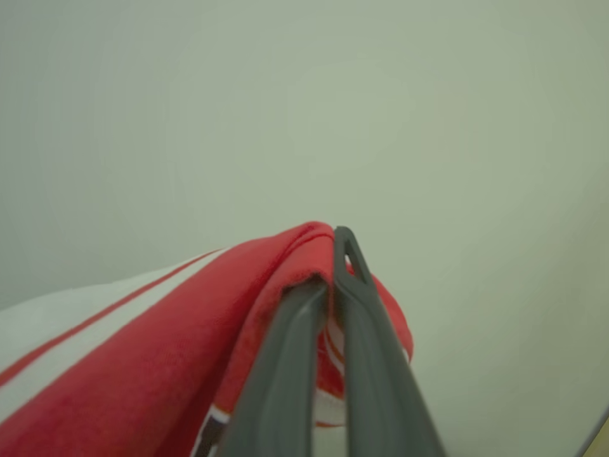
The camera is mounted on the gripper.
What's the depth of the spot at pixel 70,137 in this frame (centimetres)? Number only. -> 49.8
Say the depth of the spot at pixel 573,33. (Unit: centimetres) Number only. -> 47.7
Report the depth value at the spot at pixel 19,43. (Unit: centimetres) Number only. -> 45.5
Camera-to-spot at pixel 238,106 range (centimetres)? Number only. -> 51.6
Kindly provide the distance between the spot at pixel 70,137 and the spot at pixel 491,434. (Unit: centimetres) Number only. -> 100.0
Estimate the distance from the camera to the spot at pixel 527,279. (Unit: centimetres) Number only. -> 56.1
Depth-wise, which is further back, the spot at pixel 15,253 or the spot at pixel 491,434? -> spot at pixel 491,434
